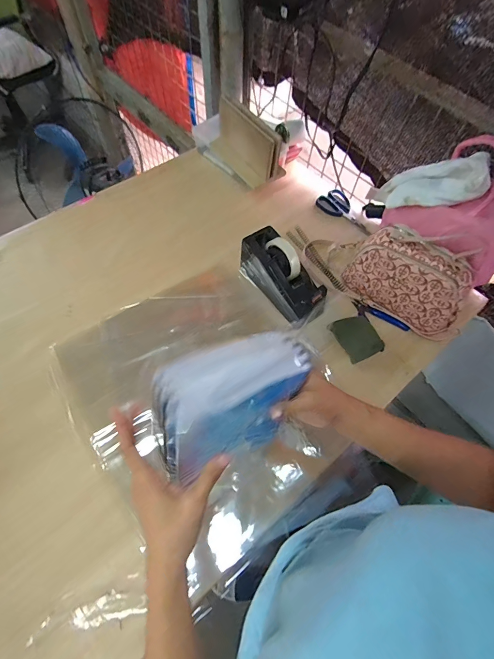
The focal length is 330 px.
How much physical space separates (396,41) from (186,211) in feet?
1.83

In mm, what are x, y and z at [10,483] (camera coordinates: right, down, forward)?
(-395, 258, 555)

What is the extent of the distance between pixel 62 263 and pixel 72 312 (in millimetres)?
120

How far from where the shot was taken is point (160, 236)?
809 mm

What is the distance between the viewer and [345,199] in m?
0.90

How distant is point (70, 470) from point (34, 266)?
437 millimetres

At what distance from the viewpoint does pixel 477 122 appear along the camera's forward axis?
617 millimetres

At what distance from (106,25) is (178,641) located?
2.04 m

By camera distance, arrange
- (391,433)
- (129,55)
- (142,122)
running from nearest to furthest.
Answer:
(391,433), (129,55), (142,122)

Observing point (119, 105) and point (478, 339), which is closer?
point (478, 339)

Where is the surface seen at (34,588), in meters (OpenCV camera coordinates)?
(-0.319, 0.389, 0.497)

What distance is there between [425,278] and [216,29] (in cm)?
84.3

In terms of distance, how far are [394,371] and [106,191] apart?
835mm

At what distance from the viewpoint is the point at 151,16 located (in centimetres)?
109.4

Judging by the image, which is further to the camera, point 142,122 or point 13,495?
point 142,122

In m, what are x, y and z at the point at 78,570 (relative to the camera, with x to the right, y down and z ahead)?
(-0.269, 0.385, 0.530)

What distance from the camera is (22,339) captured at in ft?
2.20

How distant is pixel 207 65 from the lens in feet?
3.18

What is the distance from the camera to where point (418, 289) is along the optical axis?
24.55 inches

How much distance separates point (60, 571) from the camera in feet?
1.71

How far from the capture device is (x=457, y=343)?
89.9 centimetres

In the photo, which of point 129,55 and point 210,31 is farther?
point 129,55

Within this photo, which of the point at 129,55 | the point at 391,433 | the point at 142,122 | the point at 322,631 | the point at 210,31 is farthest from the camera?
the point at 142,122
